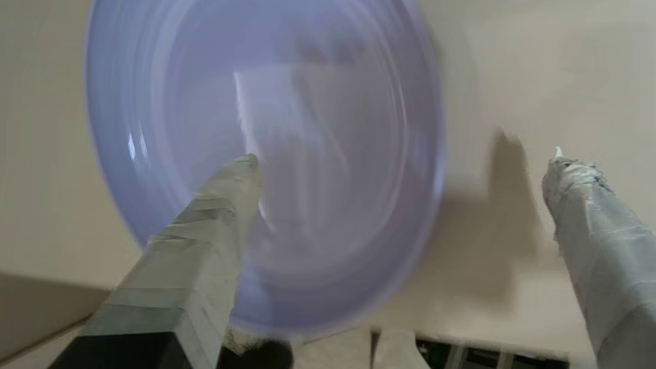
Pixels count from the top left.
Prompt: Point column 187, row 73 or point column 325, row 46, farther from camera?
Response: point column 187, row 73

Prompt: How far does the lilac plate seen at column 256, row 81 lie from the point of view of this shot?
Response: 7.9 inches

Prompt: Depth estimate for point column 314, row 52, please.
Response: 7.2 inches

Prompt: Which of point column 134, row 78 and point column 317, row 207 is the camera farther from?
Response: point column 134, row 78

